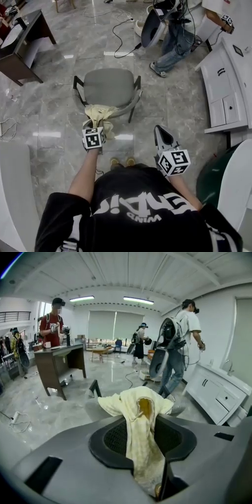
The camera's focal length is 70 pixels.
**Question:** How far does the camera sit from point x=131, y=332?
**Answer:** 3.91 meters

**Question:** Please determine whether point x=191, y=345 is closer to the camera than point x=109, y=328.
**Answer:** yes

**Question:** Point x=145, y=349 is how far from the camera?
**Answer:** 4.32 meters

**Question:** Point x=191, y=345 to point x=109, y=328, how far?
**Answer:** 4.17 meters

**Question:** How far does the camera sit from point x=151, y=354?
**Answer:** 3.30 meters

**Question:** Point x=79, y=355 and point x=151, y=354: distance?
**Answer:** 2.95 meters

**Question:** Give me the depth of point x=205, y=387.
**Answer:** 0.78 meters

